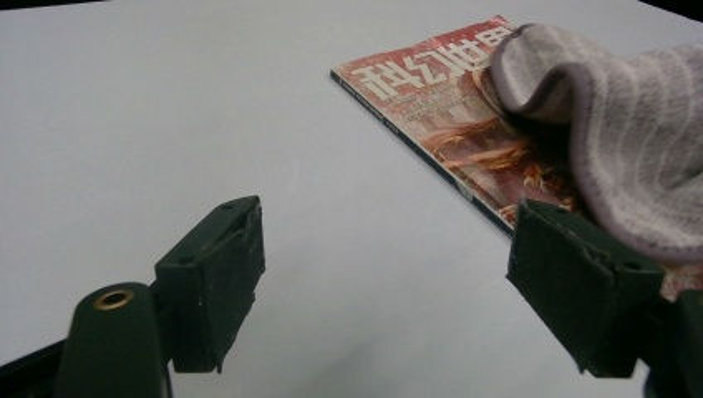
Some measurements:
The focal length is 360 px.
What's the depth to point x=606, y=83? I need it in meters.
0.181 meters

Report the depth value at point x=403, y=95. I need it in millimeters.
241 millimeters

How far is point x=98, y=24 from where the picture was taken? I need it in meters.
0.284 meters

